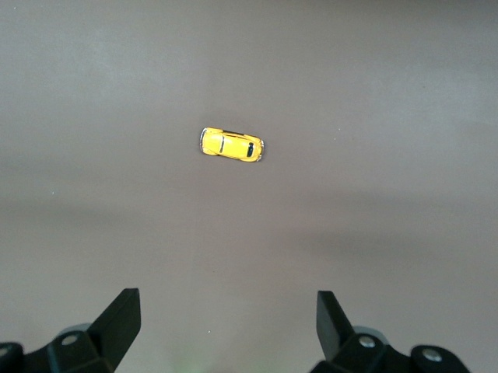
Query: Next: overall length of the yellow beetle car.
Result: 4.5 inches
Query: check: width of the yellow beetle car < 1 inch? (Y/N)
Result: N
